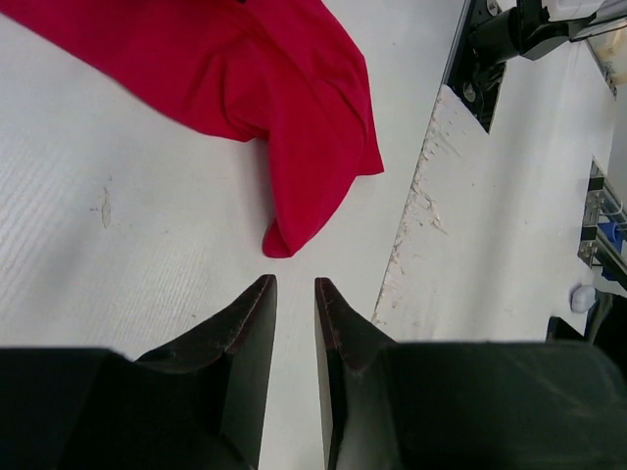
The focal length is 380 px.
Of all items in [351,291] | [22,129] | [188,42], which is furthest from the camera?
[351,291]

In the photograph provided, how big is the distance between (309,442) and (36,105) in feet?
1.189

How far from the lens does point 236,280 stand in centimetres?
33.4

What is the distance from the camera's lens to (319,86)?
0.380 meters

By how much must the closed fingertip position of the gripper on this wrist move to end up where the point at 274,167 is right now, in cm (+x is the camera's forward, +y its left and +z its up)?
(16.1, 2.2, 7.6)

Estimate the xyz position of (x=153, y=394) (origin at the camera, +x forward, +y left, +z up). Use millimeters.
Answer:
(46, 19, -18)

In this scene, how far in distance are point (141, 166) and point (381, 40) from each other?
1.043 ft

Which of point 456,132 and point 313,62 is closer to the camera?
point 313,62

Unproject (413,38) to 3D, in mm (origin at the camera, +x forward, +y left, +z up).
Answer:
(480, -132, 256)

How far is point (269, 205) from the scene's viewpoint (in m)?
0.354

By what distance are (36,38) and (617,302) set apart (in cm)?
109.6

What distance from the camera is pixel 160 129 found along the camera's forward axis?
0.977ft

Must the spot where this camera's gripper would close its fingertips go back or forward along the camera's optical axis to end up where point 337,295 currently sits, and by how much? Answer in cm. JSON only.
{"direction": "back", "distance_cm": 2.8}

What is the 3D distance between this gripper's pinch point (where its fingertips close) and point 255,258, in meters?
0.200

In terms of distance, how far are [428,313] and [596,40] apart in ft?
2.625

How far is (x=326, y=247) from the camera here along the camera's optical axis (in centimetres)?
39.3

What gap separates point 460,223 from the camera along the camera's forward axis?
0.529 meters

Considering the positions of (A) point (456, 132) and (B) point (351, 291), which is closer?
(B) point (351, 291)

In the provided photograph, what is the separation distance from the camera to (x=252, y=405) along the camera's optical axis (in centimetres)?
10.8

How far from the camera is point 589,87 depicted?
82.2cm

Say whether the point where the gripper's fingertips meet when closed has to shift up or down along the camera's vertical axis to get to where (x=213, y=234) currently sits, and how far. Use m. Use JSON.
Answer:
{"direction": "up", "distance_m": 0.023}

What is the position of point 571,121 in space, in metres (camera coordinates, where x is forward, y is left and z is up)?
(0.762, -0.529, 0.241)

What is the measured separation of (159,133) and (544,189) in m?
0.663

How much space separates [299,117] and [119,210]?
0.164 meters

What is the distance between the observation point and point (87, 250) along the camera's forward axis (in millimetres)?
268

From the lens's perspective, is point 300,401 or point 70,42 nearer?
point 70,42

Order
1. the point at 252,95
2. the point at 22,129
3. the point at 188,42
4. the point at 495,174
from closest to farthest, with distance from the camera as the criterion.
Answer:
the point at 22,129 → the point at 188,42 → the point at 252,95 → the point at 495,174
